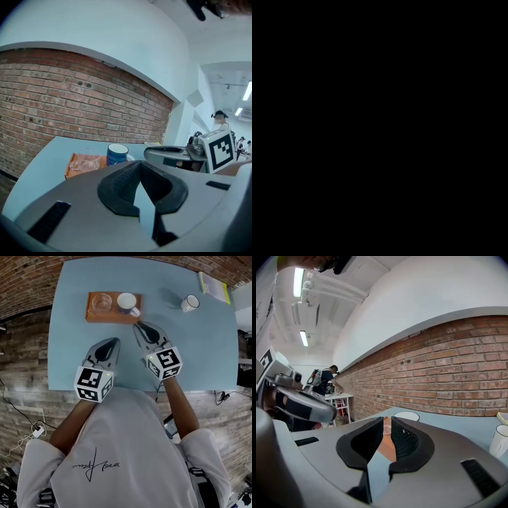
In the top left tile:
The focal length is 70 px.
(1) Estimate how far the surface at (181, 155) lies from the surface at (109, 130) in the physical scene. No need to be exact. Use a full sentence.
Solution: The distance separating the surface at (109, 130) and the surface at (181, 155) is roughly 24 in.
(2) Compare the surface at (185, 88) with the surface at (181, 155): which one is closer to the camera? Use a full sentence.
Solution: In this photo, of the surface at (185, 88) and the surface at (181, 155), the one closer to the camera is the surface at (181, 155).
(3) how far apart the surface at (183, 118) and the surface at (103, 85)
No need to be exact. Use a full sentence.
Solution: The 3D distance between the surface at (183, 118) and the surface at (103, 85) comes to 40 in.
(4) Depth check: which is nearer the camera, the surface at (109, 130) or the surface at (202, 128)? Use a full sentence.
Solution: The surface at (109, 130) and the surface at (202, 128) differ in depth, and the closer of them is the surface at (109, 130).
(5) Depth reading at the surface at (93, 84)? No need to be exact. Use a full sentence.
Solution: The distance between the lens and the surface at (93, 84) is 21 in.
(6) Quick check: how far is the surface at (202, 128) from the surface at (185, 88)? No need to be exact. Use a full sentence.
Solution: The surface at (202, 128) and the surface at (185, 88) are 93 in apart.
